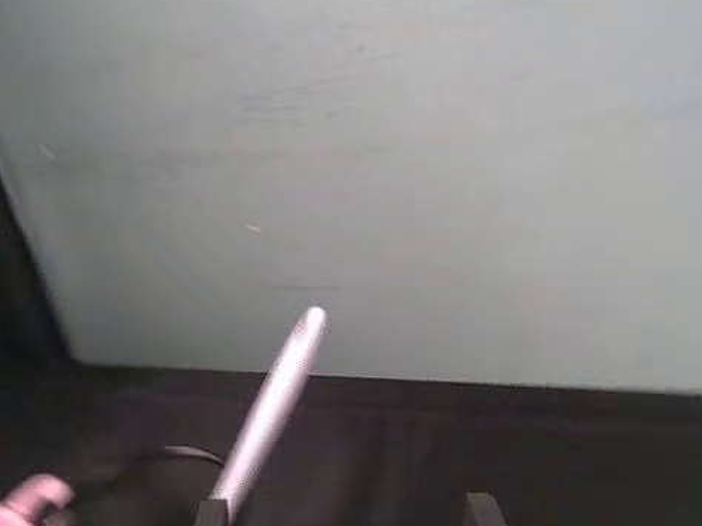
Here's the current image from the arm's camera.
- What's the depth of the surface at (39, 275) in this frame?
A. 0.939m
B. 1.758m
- A
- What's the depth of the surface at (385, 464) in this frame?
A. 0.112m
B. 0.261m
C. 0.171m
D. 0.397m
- D
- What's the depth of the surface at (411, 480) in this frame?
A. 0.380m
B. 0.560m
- A
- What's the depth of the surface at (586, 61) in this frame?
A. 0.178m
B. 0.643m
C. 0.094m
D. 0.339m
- B
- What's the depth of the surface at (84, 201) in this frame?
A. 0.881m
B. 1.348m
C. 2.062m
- A
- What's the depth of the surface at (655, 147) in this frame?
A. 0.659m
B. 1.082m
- A
